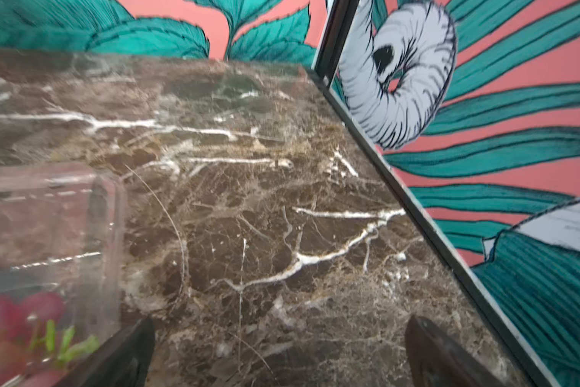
left or right the red-grape container at <23, 228>:
left
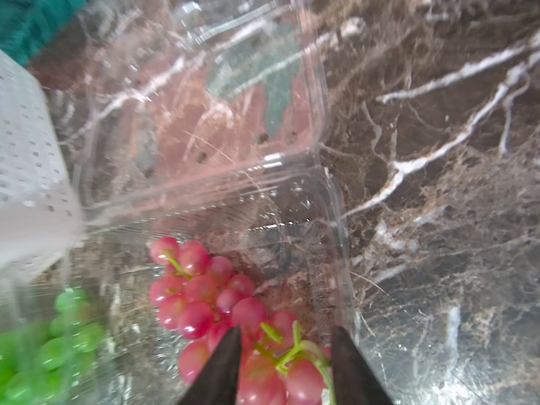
left or right the white basket at <22, 214>:
left
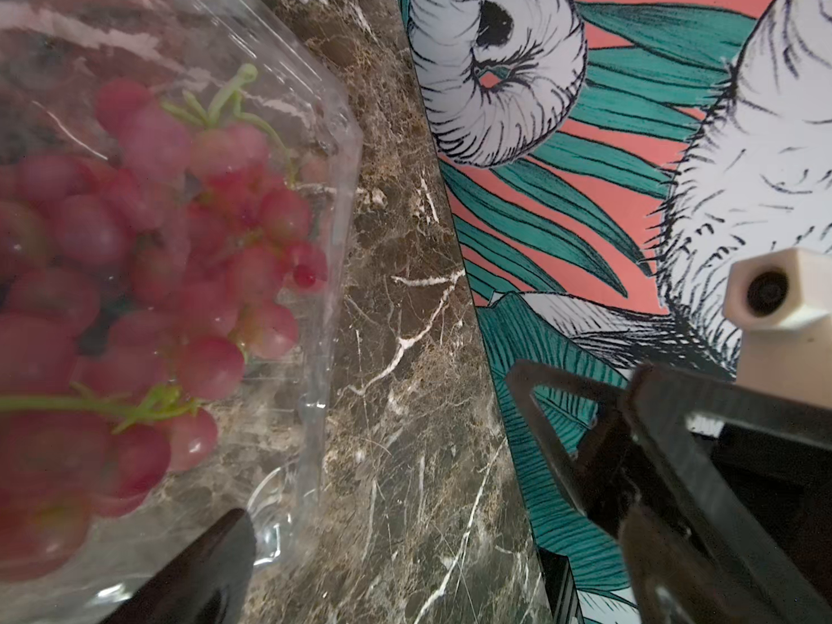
left or right the container at <31, 62>:
left
